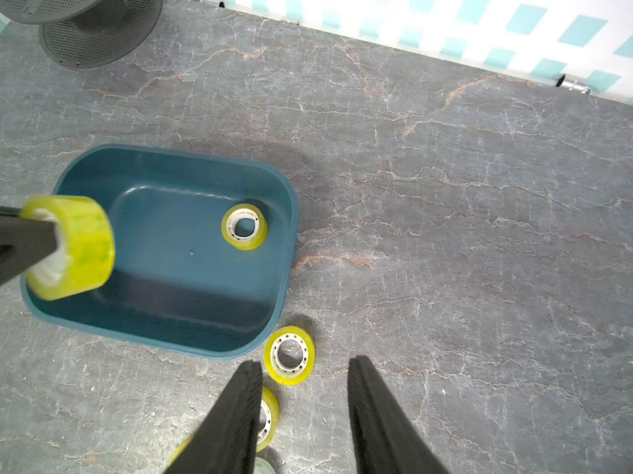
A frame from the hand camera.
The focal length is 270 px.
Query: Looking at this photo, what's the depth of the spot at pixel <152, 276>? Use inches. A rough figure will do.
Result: 11 in, roughly.
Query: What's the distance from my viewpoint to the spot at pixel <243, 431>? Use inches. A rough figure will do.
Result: Estimated at 3 in.
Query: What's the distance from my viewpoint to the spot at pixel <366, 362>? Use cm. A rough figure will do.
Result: Looks like 9 cm.
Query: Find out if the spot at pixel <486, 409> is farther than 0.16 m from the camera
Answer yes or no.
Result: Yes
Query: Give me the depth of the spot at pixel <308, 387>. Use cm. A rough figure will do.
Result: Somewhere near 26 cm.
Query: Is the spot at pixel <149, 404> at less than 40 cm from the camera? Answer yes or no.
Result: Yes
